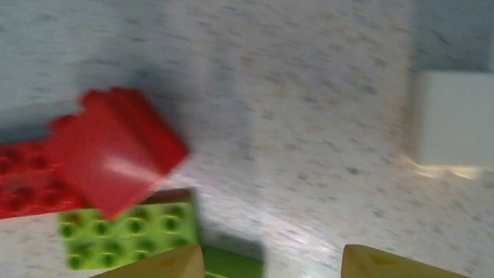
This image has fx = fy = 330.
Prompt: Cropping in from just one edge, from which edge, top or bottom, would the lime green brick at <150, 229> survive longer than the red lego at <115, 150>?
Response: Top

Prompt: For someone standing in front of the camera and facing it, is the lime green brick at <150, 229> to their right or left?
Response: Right

Prompt: After mirroring the image left-to-right, on which side of the gripper, left or right, would the lime green brick at <150, 229> sit?
Response: Right

